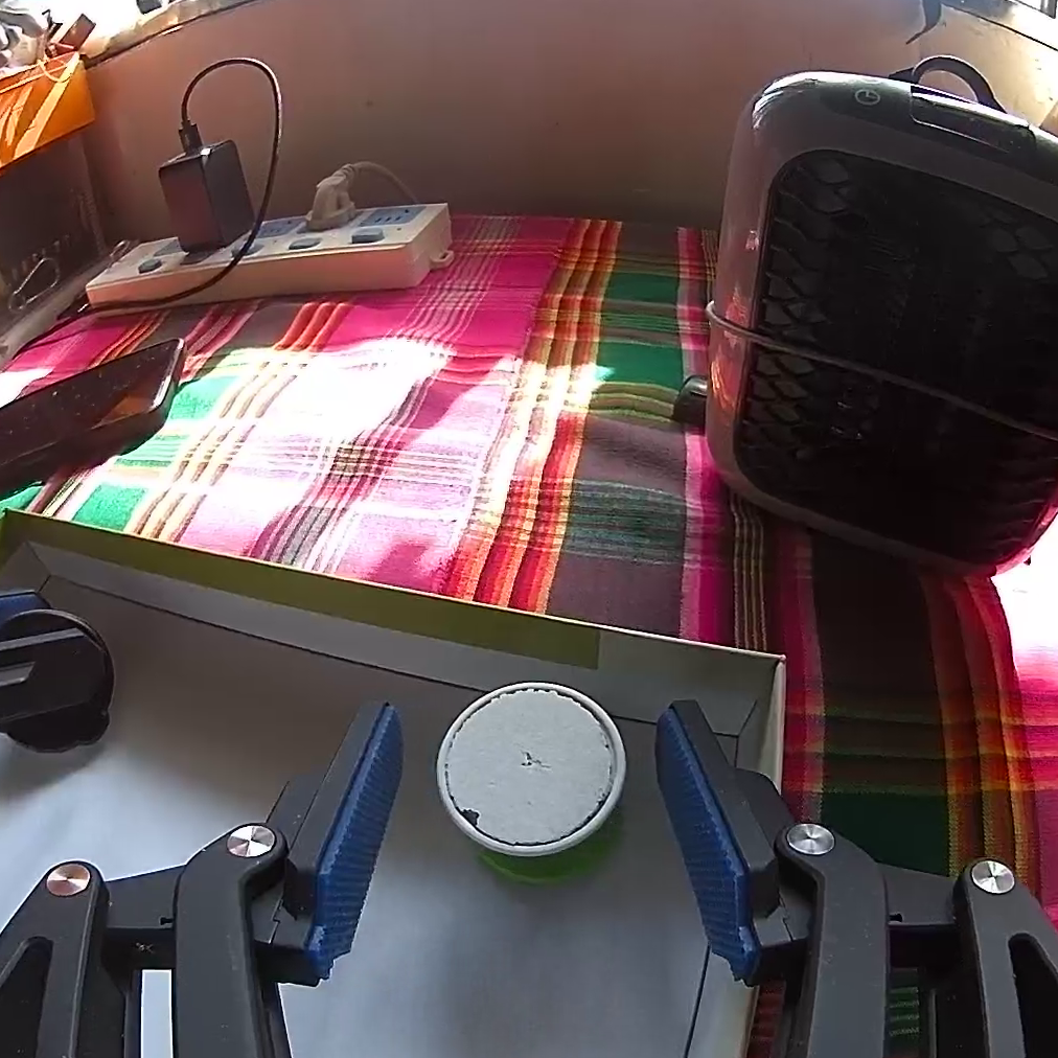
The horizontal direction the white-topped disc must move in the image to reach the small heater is right.
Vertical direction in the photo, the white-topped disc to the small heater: up.
